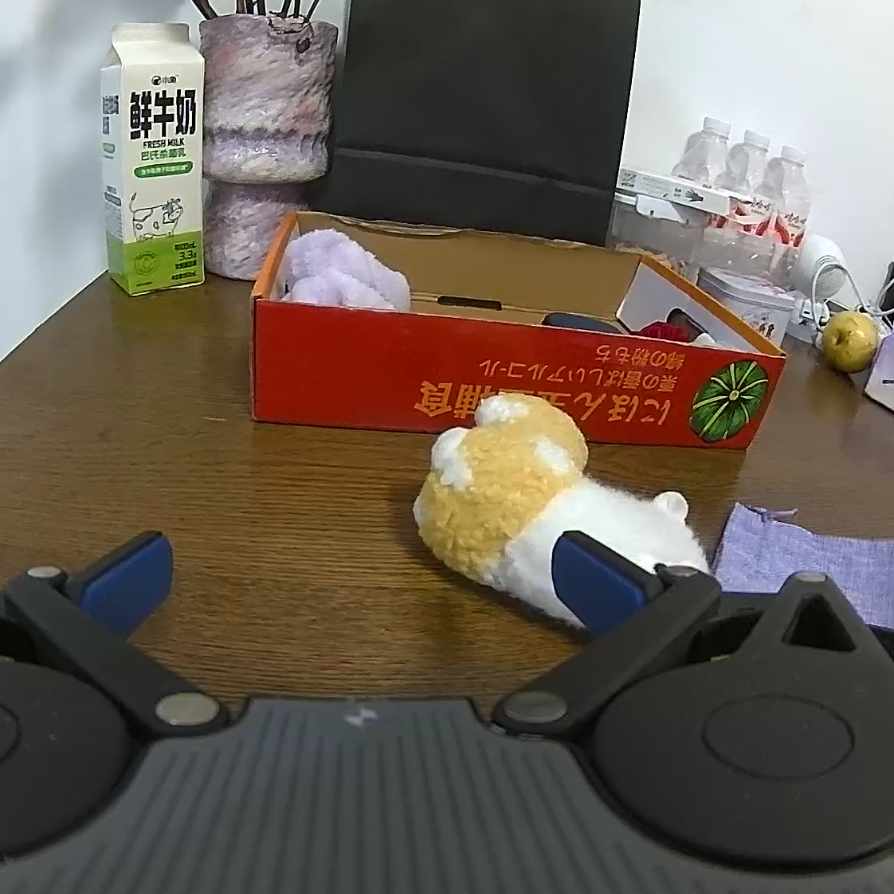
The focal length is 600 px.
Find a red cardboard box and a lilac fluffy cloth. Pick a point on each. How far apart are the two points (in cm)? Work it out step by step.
Red cardboard box: at (469, 338), depth ≈ 29.0 cm
Lilac fluffy cloth: at (332, 269), depth ≈ 29.4 cm
Difference across the image ≈ 7.6 cm
Depth difference = 29.4 - 29.0 = 0.4 cm
Total distance = √(difference across the image² + depth difference²) = √(7.6² + 0.4²) = 7.6 cm
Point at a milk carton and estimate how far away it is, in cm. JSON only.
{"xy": [150, 76], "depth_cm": 39.5}
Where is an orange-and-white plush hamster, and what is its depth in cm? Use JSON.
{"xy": [505, 485], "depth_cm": 20.1}
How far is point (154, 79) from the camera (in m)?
0.398
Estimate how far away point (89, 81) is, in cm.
53.3
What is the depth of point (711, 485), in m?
0.298
